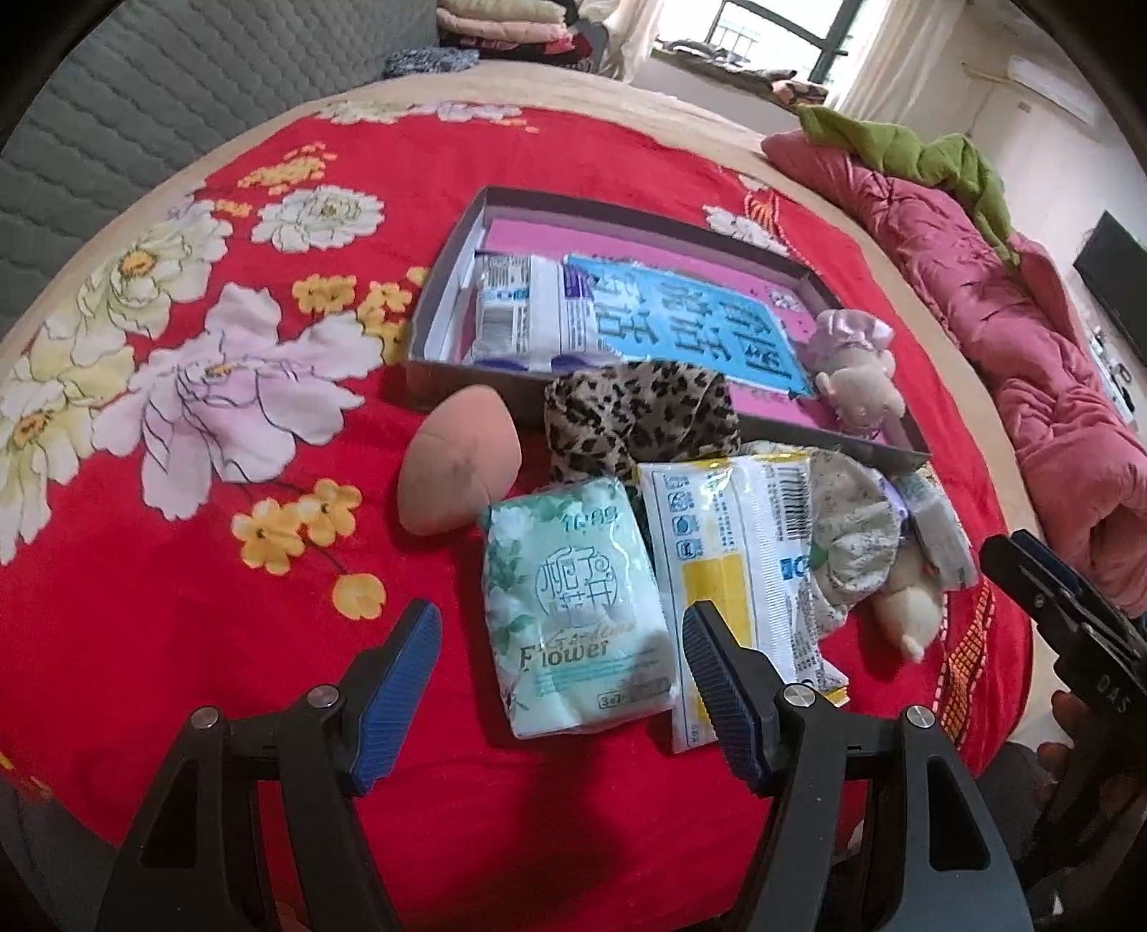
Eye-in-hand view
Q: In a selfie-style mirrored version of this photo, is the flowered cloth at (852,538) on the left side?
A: yes
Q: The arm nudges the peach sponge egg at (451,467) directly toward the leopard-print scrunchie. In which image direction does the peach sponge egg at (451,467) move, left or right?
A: right
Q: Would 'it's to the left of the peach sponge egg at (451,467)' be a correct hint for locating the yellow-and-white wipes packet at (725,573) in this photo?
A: no
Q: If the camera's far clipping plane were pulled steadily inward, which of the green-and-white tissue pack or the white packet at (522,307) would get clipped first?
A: the white packet
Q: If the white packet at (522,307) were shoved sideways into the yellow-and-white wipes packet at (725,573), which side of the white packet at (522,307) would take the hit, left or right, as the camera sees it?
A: right
